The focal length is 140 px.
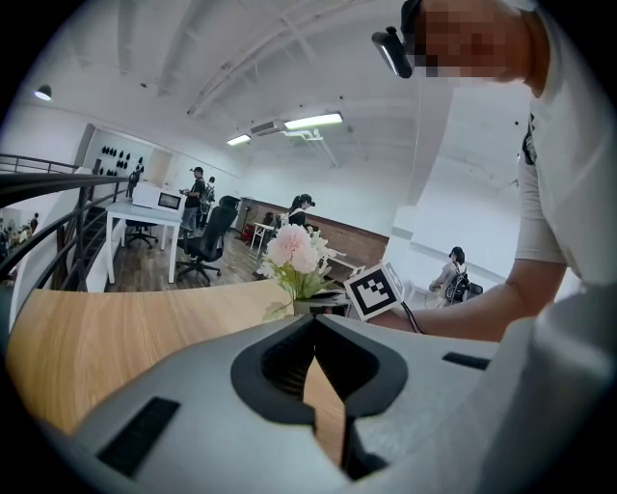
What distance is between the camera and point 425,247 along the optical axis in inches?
91.31

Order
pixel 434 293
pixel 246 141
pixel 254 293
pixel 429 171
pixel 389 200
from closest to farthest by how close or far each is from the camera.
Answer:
1. pixel 254 293
2. pixel 429 171
3. pixel 434 293
4. pixel 389 200
5. pixel 246 141

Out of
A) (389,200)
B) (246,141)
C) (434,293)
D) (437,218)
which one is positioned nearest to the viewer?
(434,293)

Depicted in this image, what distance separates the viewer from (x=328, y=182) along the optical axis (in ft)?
11.298

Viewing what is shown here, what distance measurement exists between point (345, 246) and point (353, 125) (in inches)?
98.36

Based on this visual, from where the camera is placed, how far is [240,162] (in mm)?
4878

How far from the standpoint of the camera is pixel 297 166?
391.7cm

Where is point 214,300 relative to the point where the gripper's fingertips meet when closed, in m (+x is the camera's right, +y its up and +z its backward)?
(-0.331, -0.136, -0.318)

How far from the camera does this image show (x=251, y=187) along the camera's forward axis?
193.70 inches

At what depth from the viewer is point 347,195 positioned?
3209 mm

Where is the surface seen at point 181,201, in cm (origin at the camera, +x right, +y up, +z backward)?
(-156.4, 53.8, -140.7)

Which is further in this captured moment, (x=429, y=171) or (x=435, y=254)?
(x=435, y=254)

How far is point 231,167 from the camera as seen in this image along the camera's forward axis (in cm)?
469.4

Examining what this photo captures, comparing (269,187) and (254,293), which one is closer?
(254,293)

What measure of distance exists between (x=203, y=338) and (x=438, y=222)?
10.970 feet

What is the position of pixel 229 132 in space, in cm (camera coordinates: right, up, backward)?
(-265.5, 376.1, -379.0)

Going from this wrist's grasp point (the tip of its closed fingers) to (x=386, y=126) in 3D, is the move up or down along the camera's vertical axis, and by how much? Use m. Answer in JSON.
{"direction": "up", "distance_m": 2.115}

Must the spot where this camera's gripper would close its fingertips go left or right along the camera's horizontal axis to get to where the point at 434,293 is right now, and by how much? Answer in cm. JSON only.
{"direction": "right", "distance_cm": 209.1}

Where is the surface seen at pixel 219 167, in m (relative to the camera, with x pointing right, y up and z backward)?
(-3.203, 2.766, -4.339)

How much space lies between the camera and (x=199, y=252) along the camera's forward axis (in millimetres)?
1423

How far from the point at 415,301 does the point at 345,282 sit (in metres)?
3.167

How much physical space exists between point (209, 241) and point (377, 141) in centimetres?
333.8

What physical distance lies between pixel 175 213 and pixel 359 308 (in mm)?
2080

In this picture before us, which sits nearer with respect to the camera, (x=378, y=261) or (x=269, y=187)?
(x=378, y=261)

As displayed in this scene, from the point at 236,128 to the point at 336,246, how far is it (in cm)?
466.6

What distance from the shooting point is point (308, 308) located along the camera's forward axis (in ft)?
0.821

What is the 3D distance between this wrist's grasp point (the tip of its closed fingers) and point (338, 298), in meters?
0.148
